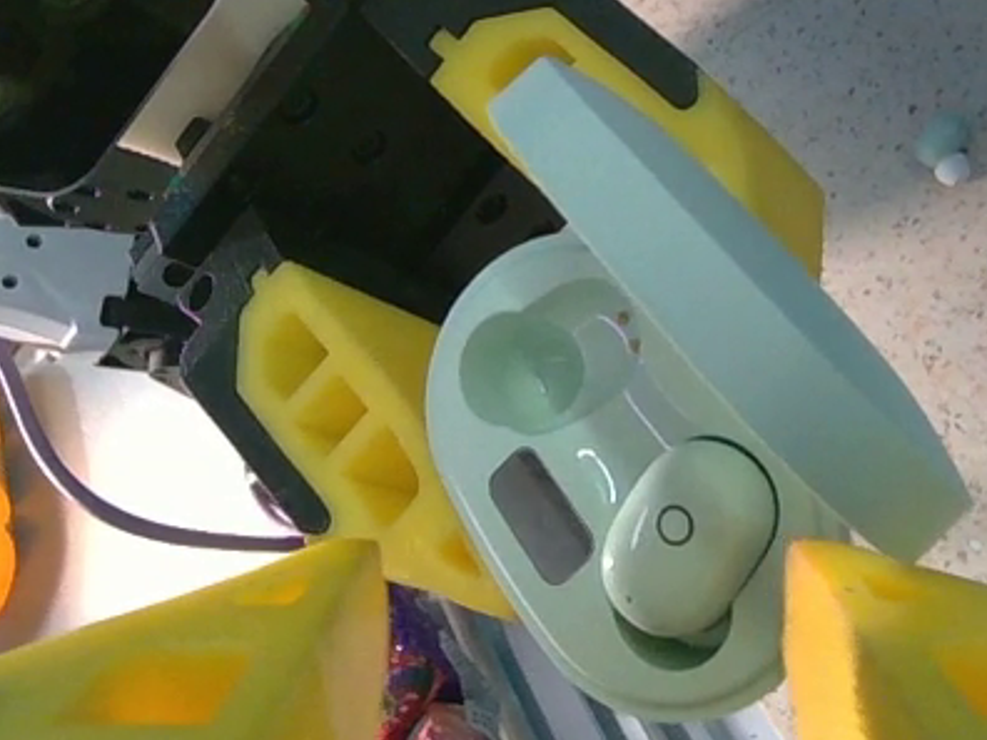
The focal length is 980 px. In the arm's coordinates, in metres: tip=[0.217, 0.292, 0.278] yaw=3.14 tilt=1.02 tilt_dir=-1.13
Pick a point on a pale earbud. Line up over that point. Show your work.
Pale earbud: pixel (694, 526)
Going straight down, the gripper lands at: (658, 595)
Gap right in the image ≈ 0.005 m
Gap up in the image ≈ 0.007 m
Image right, in the arm's axes = (cos(yaw), sin(yaw)) = (cos(3.14), sin(3.14)) = (-1.000, 0.002)
Image up, in the arm's axes = (-sin(yaw), cos(yaw)) = (-0.002, -1.000)
Move = gap right × image right + gap up × image up = 0.005 × (-1.000, 0.002) + 0.007 × (-0.002, -1.000) = (-0.005, -0.007) m
New position = tip + move = (0.217, 0.292) + (-0.005, -0.007) = (0.212, 0.285) m
Length of the move = √((-0.005)² + (-0.007)²) = 0.009 m
Lined up to begin with (within 0.02 m)? 0.009 < 0.02, so yes
